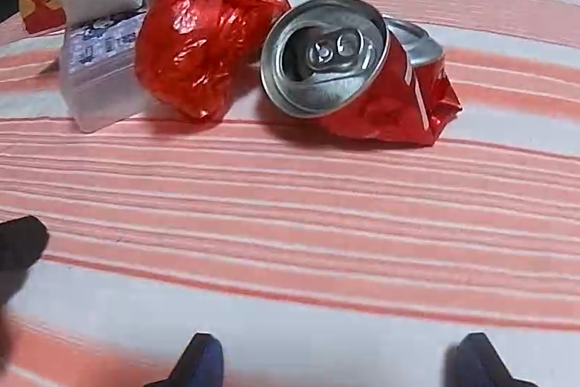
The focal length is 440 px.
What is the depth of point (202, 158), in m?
0.176
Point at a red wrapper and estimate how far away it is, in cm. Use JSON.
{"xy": [213, 11], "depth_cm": 15.1}
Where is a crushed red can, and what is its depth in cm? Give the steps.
Location: (336, 69)
Endpoints: (260, 59), (416, 74)
Span in pixels = sqrt((416 - 260)^2 + (74 - 59)^2) = 157 px
True span: about 6.0 cm
Depth = focal length * true span / span in pixels = 440 * 6.0 / 157 = 16.8 cm
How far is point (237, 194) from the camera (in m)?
0.163
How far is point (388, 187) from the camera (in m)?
0.163
